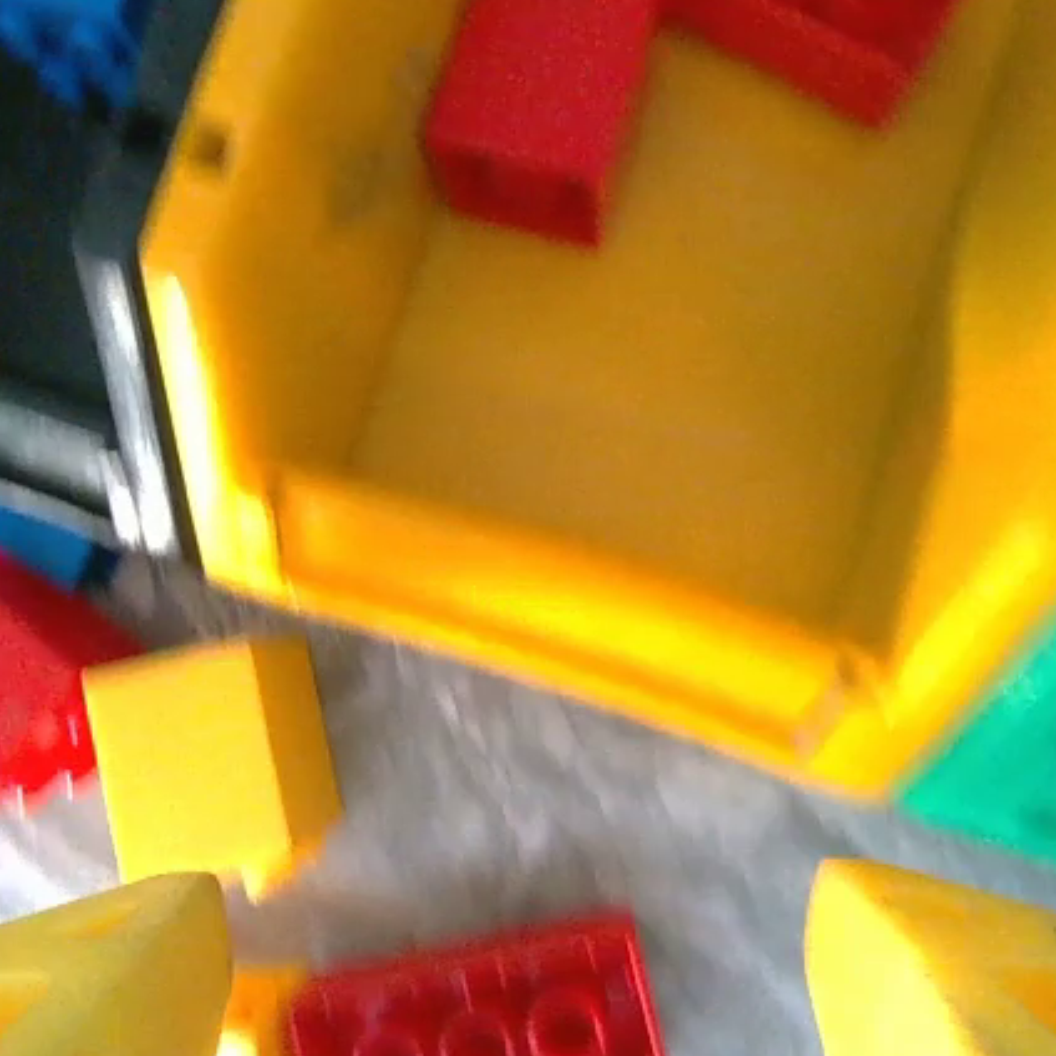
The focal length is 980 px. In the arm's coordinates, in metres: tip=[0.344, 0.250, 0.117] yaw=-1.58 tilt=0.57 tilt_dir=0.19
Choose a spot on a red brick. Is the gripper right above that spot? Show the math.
Red brick: pixel (481, 1049)
Spot straight below the gripper: (580, 784)
Gap right in the image ≈ -0.017 m
Gap up in the image ≈ -0.043 m
Image right, in the arm's axes = (cos(yaw), sin(yaw)) = (cos(-1.58), sin(-1.58)) = (-0.009, -1.000)
Image up, in the arm's axes = (-sin(yaw), cos(yaw)) = (1.000, -0.009)
Move = gap right × image right + gap up × image up = -0.017 × (-0.009, -1.000) + (-0.043) × (1.000, -0.009) = (-0.043, 0.017) m
New position = tip + move = (0.344, 0.250) + (-0.043, 0.017) = (0.301, 0.267) m
Distance to move = √((-0.043)² + 0.017²) = 0.046 m
Lined up (within 0.02 m)? 0.046 ≥ 0.02, so no
